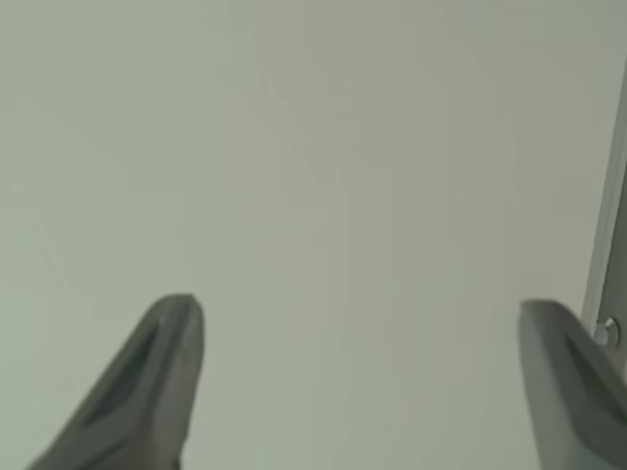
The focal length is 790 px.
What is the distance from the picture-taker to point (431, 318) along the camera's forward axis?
632mm

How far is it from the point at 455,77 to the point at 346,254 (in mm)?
152

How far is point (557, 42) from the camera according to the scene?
1.767 ft

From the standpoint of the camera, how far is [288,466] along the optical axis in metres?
0.681

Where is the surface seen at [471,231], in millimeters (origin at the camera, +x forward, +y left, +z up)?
(598, -122, 2)

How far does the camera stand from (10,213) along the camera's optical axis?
535 millimetres

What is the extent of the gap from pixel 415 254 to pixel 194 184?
177mm

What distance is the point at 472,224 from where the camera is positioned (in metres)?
0.596

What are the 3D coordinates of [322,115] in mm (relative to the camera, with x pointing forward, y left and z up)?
(537, -7, 80)

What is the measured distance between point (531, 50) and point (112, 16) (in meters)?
0.279

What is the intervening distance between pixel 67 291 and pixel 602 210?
1.351 ft

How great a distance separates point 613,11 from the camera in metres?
0.537

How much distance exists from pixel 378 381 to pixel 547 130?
0.246 m

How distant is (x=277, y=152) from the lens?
21.42 inches

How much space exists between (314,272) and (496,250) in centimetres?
14.5

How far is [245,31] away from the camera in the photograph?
50.3 centimetres

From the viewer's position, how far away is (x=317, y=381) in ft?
2.112

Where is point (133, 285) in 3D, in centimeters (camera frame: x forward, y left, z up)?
(57.5, 13.0, -3.8)
